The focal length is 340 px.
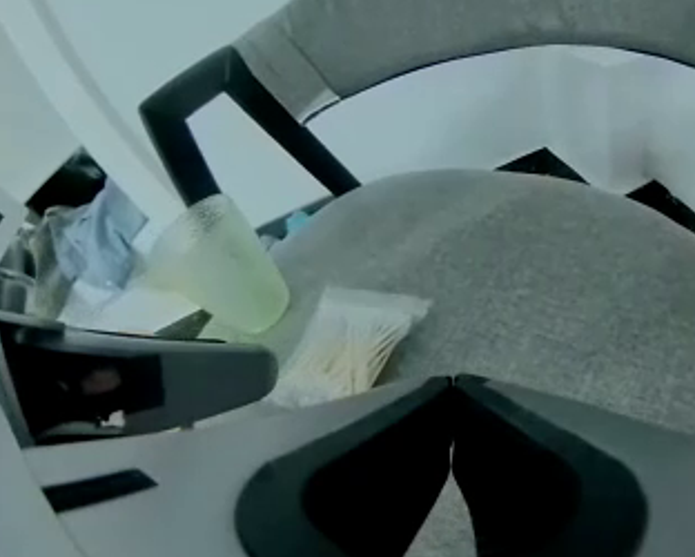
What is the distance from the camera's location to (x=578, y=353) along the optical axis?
16.5cm

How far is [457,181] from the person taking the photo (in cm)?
31.5

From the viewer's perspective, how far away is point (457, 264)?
248 mm

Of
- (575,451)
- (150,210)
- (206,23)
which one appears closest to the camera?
(575,451)

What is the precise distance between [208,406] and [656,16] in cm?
35.9

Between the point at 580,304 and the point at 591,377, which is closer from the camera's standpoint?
the point at 591,377

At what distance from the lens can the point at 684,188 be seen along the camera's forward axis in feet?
1.379

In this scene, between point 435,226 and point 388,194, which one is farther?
point 388,194

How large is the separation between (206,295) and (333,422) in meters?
0.205

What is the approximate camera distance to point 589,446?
0.061 m

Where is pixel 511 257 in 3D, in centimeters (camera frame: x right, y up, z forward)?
(11.8, 1.3, 22.8)

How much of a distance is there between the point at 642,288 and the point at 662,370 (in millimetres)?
57

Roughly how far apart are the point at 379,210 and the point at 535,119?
24.41 inches

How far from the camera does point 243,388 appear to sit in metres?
0.149

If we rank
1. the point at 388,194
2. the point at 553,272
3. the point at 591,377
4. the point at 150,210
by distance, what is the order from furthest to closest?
the point at 150,210, the point at 388,194, the point at 553,272, the point at 591,377

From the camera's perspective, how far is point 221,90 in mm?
311

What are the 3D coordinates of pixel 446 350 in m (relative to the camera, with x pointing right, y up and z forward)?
(0.060, -0.047, 0.211)

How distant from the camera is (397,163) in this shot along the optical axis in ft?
2.445

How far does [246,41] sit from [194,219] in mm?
186

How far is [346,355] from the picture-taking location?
0.703 ft

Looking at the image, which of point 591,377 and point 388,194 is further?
point 388,194

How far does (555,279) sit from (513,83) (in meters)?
0.642

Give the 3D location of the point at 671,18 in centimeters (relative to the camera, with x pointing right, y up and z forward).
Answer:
(21.8, 17.9, 11.8)
